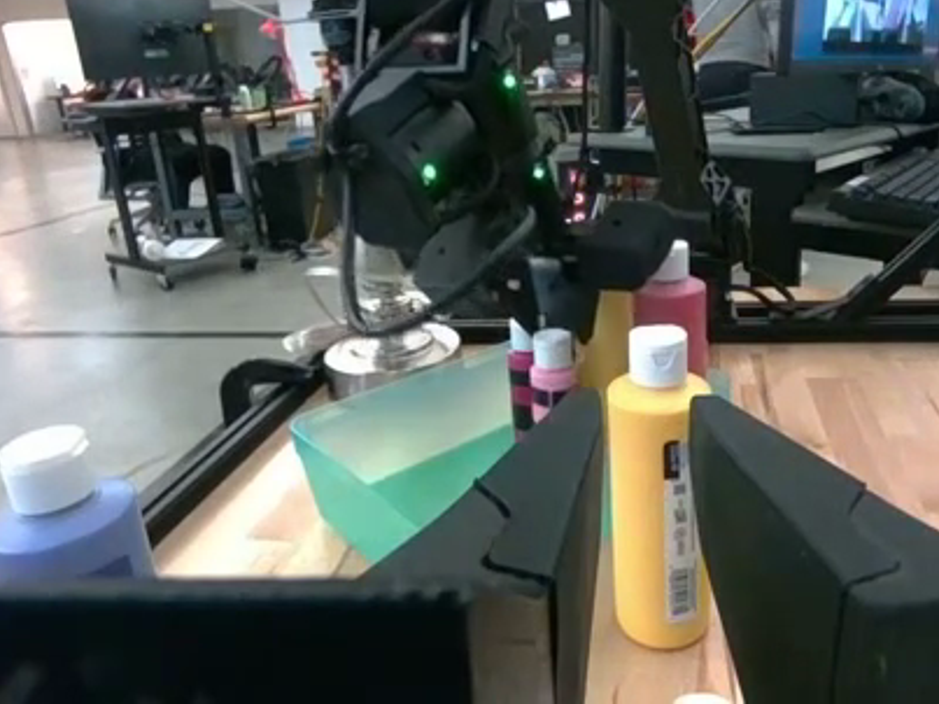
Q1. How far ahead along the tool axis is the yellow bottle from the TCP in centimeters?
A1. Approx. 20.3 cm.

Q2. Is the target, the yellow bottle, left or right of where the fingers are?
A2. Right.

